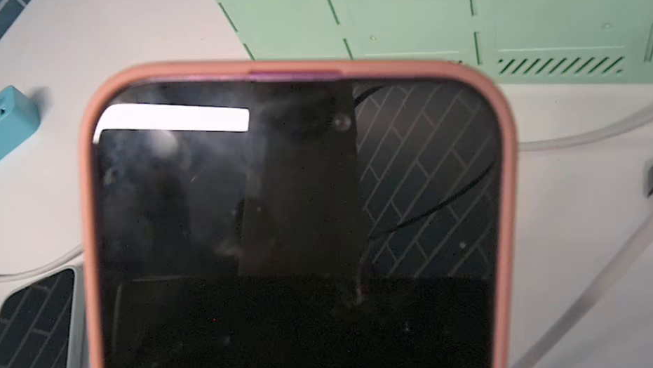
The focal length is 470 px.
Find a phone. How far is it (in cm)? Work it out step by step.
Pixel: (300, 194)
Endpoints: (87, 319), (507, 319)
Size in the image = 507 - 87 = 420 px
Actual size ≈ 7.5 cm
Distance = focal length * actual size / size in the image = 470 * 7.5 / 420 = 8.4 cm
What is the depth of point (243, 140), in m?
0.082
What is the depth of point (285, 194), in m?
0.083
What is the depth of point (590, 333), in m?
0.206
